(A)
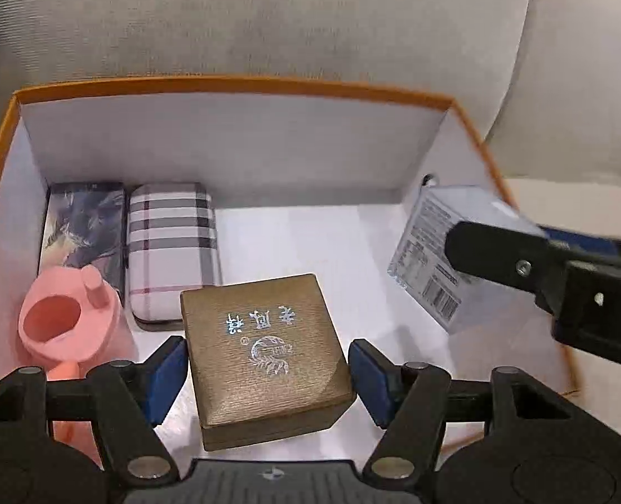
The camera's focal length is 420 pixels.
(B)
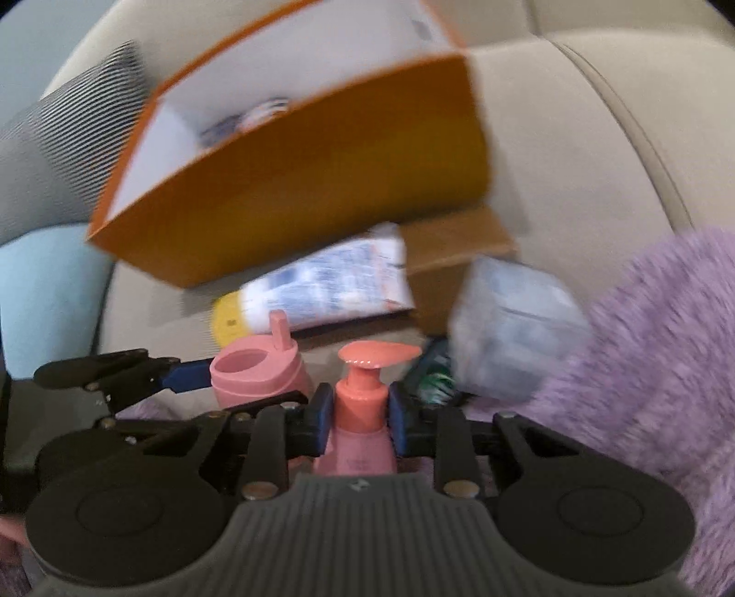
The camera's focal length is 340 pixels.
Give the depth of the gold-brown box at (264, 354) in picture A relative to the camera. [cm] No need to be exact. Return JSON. {"result_cm": 13}
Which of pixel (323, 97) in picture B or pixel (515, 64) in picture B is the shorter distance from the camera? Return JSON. {"result": "pixel (323, 97) in picture B"}
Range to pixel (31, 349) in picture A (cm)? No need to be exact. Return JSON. {"result_cm": 16}
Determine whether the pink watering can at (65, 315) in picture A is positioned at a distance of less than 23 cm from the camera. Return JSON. {"result": true}
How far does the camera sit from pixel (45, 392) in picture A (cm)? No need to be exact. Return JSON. {"result_cm": 8}
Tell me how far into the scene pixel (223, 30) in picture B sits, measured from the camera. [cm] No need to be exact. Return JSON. {"result_cm": 29}
